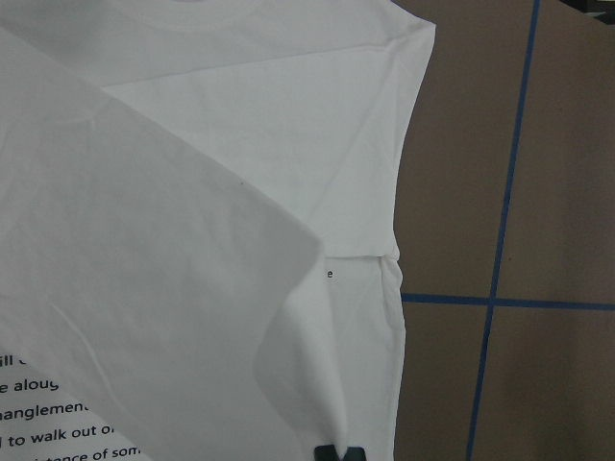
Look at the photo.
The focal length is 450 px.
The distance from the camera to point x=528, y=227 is 584 mm.
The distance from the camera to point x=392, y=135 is 478 mm.
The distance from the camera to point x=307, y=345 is 177 mm.
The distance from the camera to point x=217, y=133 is 401 mm.
